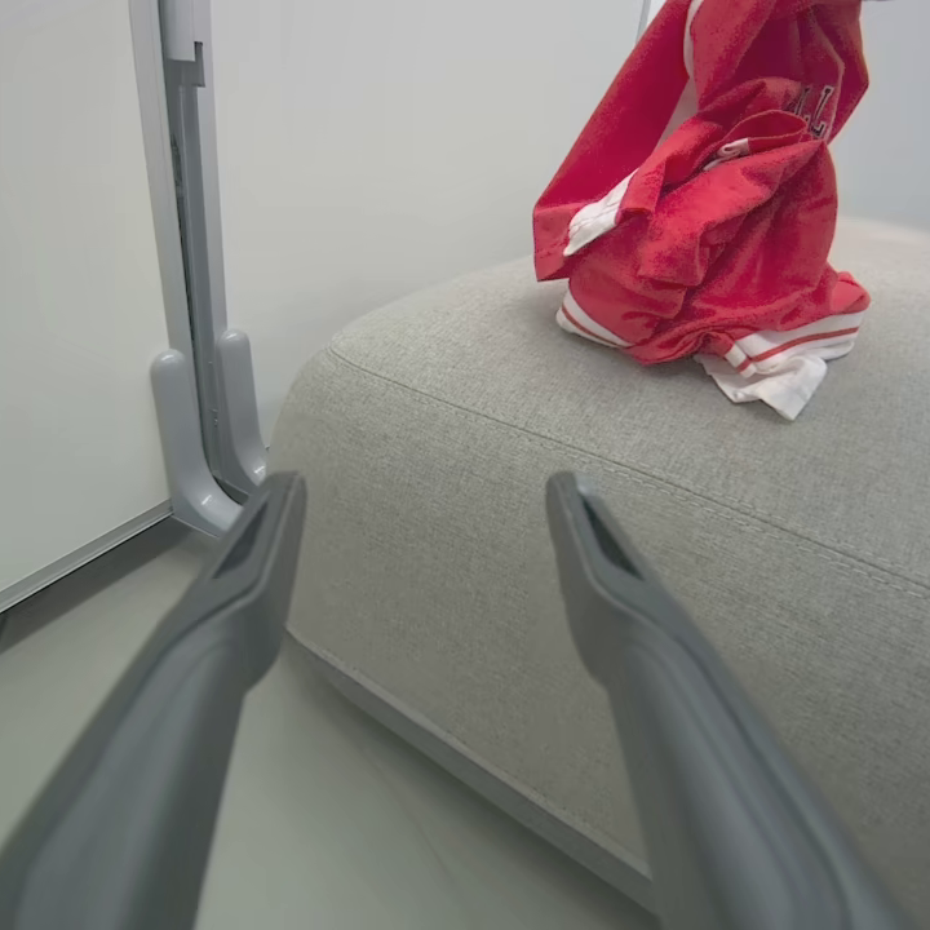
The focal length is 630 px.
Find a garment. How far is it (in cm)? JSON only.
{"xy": [683, 217], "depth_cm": 29.3}
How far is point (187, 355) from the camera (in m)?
0.632
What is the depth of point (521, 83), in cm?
98.7
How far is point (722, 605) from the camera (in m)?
0.273
